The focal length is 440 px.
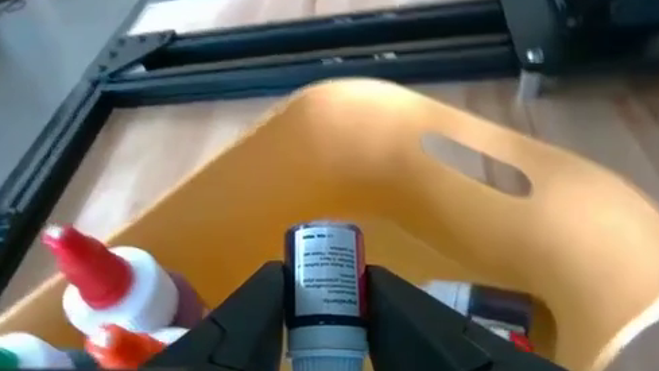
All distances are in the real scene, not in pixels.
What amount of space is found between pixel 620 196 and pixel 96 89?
345mm

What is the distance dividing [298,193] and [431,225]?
0.064 m

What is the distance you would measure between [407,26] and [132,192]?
227mm

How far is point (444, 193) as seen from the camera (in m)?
0.192

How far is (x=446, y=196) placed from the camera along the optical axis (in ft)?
0.628

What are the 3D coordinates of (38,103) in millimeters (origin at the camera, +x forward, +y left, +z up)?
(2080, 1460, 415)

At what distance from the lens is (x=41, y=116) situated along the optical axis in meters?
1.990

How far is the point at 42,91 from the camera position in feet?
7.080

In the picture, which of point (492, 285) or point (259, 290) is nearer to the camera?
point (259, 290)

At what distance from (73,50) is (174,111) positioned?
2.576 meters

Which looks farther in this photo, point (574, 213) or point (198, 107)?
point (198, 107)

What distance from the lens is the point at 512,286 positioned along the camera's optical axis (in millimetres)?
185

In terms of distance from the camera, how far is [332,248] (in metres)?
0.094

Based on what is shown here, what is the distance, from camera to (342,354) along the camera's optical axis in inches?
3.40

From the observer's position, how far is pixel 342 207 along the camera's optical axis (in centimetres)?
22.8

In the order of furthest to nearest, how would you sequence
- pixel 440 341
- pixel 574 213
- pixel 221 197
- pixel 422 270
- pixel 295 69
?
1. pixel 295 69
2. pixel 422 270
3. pixel 221 197
4. pixel 574 213
5. pixel 440 341

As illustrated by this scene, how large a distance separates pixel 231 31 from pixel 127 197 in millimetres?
165

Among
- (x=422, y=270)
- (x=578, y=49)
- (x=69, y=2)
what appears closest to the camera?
(x=422, y=270)

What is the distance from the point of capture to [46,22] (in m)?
2.728

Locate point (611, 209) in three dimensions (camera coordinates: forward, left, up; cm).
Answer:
(13.6, -8.3, -0.7)

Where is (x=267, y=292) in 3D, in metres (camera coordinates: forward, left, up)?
(0.086, 0.012, -0.021)

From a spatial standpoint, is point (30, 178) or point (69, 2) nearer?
point (30, 178)

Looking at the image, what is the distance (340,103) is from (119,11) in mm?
2971
